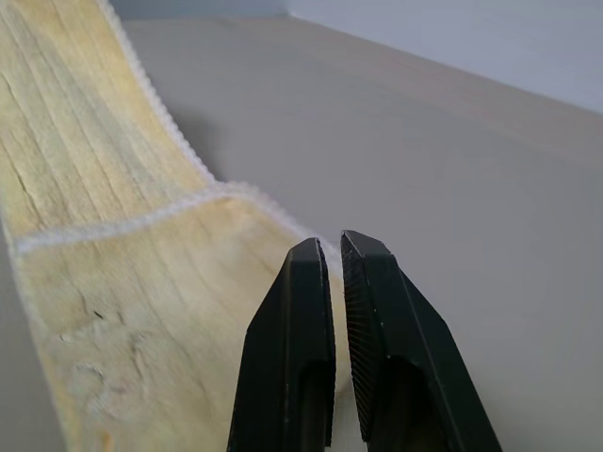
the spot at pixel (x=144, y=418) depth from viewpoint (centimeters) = 11
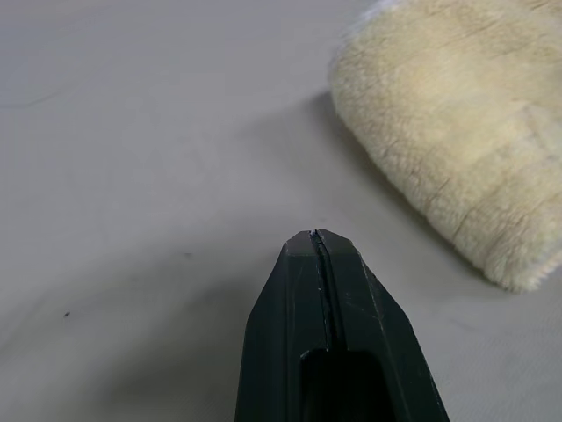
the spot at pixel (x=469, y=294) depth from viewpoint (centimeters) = 11
